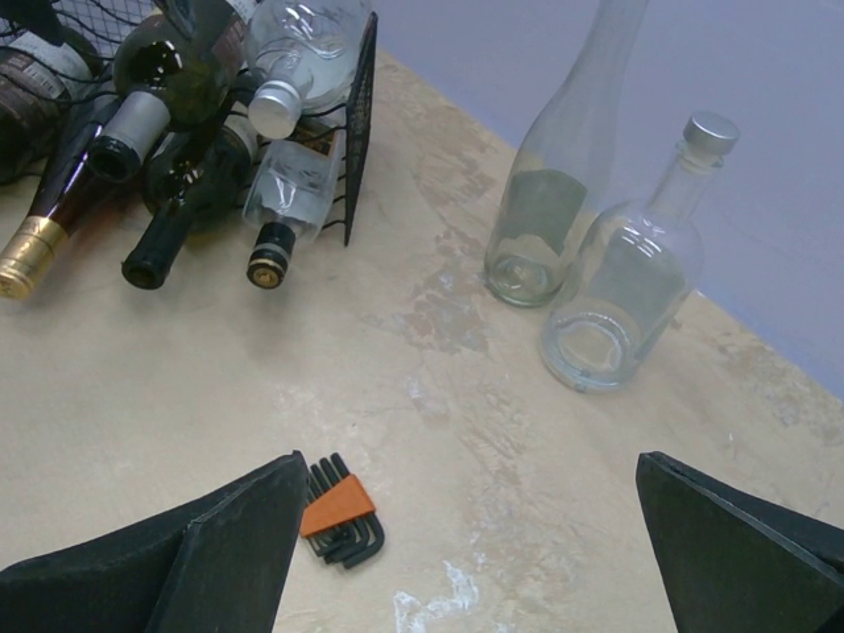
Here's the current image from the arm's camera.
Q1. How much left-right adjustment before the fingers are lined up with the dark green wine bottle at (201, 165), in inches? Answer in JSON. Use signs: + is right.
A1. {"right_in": -9.1}

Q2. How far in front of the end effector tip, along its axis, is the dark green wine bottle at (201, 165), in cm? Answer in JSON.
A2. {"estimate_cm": 36.8}

